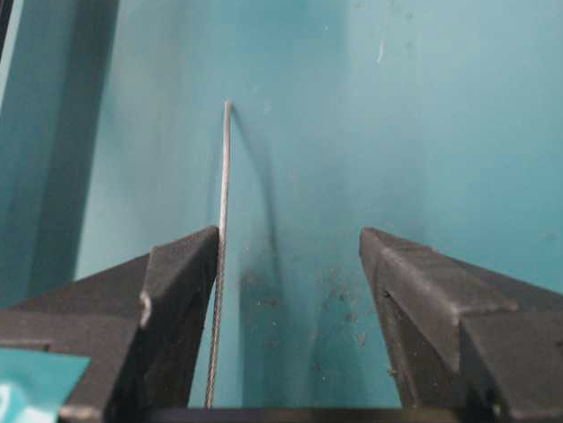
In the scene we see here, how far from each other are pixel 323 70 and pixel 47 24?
10.0 centimetres

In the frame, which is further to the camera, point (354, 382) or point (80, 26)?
point (80, 26)

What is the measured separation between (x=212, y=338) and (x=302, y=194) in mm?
56

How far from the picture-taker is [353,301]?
186 mm

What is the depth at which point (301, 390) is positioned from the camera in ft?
0.583

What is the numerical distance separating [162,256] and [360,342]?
0.296 ft

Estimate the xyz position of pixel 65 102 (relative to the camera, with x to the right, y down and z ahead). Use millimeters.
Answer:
(-74, -38, 201)

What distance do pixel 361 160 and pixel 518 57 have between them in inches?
2.83

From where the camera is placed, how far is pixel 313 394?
0.583 feet

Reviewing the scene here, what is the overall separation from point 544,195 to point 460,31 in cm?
6.7

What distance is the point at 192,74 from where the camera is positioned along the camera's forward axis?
20.6 centimetres

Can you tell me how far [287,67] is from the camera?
0.686 ft

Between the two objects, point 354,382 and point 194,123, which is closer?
point 354,382

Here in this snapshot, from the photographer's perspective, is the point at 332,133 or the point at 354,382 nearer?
the point at 354,382

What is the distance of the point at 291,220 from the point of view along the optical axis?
193 millimetres

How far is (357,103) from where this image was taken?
20.6 cm

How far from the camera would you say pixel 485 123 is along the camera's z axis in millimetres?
207

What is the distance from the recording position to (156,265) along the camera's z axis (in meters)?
0.108

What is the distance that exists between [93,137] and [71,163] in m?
0.011

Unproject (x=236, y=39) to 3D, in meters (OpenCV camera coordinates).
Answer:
(-0.016, -0.062, 0.211)

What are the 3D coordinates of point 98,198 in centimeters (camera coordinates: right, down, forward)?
(-6.0, -0.4, 19.1)
